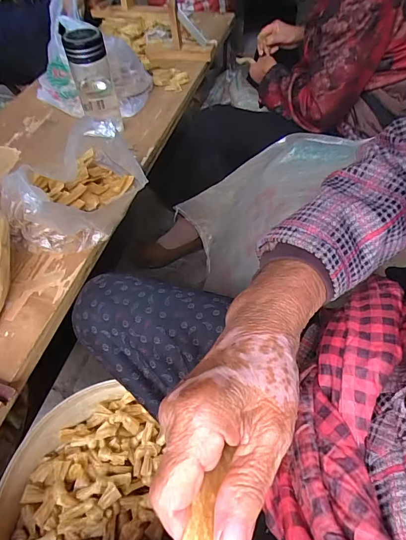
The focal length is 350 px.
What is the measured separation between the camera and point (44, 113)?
80.1cm

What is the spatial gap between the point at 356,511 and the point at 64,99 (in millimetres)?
850

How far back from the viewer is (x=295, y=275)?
9.06 inches

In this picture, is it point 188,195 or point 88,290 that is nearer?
point 88,290

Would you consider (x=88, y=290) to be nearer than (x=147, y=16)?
Yes

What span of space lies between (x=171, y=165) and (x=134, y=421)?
1.854 ft

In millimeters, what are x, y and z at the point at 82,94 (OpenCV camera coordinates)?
(-230, -334, 674)

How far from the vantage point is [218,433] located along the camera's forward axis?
157mm

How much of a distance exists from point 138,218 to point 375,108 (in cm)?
70.1

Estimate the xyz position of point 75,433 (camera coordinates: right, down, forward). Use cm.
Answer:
(-19.3, 24.7, 53.4)

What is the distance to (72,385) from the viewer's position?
0.891m

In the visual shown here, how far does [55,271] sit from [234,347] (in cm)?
38.7

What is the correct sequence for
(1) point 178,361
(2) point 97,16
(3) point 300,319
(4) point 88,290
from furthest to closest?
1. (2) point 97,16
2. (4) point 88,290
3. (1) point 178,361
4. (3) point 300,319

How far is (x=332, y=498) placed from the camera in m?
0.213

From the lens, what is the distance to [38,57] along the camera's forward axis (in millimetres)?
1126

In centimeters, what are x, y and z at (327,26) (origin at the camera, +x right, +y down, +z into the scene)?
(23.7, -46.5, 67.5)

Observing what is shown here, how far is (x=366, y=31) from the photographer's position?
25.24 inches

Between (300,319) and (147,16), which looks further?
(147,16)

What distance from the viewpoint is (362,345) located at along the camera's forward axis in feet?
0.882

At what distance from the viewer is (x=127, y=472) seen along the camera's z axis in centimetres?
48.3

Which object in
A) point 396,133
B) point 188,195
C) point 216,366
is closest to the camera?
point 216,366

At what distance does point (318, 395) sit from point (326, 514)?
0.078 metres

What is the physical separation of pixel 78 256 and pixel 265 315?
0.383m
